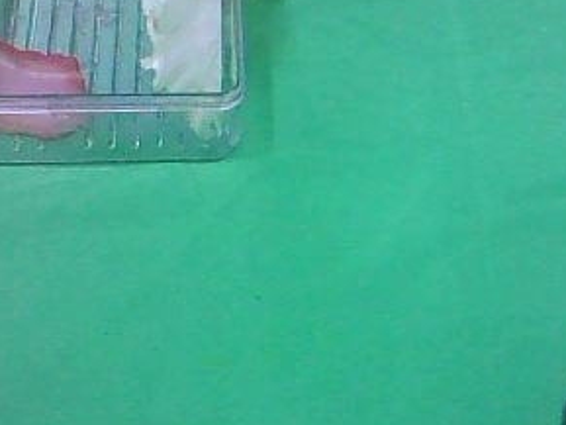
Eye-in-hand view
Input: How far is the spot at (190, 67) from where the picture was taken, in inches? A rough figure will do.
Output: 16 in from the camera.
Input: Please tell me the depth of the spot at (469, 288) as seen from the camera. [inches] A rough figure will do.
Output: About 16 in.
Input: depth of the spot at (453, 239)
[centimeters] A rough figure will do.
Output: Looks like 43 cm.
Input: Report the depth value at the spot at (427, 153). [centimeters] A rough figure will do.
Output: Close to 46 cm.
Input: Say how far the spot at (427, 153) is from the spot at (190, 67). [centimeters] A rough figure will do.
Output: Just about 12 cm.
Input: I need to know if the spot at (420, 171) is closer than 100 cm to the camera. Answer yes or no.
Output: yes
